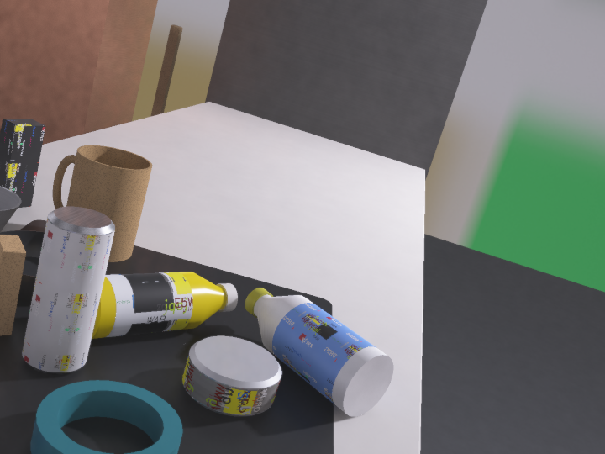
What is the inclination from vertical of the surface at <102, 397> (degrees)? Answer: 0
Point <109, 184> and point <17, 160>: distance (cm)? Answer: 16.6
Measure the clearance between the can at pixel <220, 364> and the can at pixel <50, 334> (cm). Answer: 8.4
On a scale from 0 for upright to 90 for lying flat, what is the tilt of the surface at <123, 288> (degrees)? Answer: 60
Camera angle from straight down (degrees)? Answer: 74
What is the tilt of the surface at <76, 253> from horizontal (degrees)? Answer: 90
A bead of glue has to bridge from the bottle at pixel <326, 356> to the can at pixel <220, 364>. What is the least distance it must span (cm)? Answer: 2.6
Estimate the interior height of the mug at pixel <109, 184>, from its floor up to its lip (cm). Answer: 11.4
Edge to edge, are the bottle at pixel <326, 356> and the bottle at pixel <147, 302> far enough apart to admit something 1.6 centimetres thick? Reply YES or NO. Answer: NO
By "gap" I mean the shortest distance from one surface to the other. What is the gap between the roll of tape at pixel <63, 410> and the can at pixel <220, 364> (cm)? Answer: 4.9
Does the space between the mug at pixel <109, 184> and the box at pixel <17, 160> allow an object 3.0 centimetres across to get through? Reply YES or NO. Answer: YES
